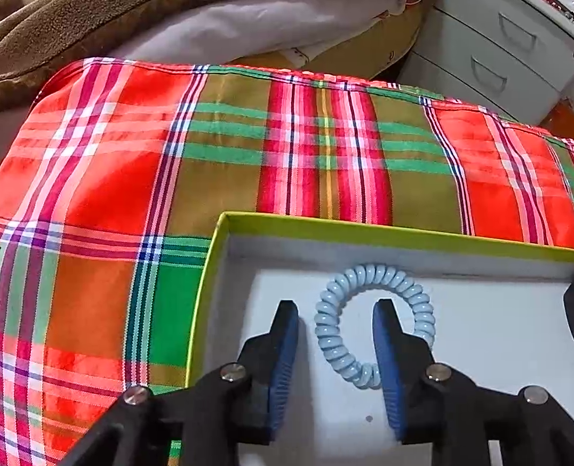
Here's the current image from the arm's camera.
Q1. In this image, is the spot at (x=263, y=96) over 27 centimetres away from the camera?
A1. no

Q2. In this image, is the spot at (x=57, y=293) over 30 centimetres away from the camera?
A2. no

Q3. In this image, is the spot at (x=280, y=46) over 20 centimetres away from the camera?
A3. yes

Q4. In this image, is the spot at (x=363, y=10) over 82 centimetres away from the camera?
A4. no

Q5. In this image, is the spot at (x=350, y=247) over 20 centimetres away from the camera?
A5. no

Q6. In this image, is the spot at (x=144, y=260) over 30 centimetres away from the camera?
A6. no

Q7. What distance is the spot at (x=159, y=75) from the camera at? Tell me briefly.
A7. 18.3 centimetres.

